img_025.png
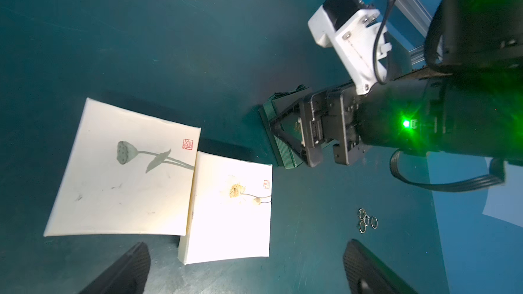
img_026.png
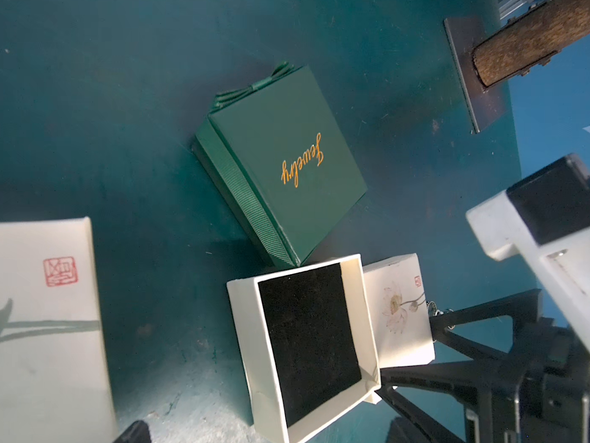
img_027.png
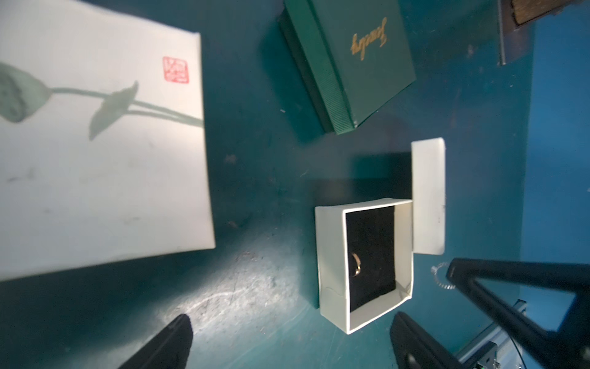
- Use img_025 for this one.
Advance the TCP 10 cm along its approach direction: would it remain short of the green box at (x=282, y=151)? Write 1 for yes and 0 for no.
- 1
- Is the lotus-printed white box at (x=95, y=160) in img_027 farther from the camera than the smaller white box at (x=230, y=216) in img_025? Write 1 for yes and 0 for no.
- 0
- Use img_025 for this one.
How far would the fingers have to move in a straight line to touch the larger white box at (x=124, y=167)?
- 10.6 cm
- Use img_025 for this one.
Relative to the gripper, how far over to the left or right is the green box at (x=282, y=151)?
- right: 4.5 cm
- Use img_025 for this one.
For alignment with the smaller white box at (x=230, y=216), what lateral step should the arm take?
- left: 1.5 cm
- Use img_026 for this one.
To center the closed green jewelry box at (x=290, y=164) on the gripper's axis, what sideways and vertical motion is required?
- right: 1.1 cm / up: 6.0 cm
